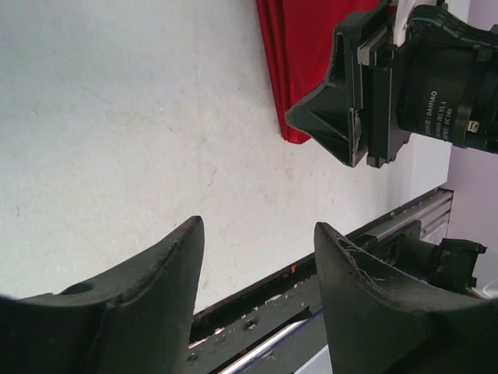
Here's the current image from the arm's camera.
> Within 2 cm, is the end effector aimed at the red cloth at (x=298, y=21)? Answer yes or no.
No.
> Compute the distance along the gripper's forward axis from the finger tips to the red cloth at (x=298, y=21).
231 mm.
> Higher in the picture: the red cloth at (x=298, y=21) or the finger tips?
The red cloth at (x=298, y=21).
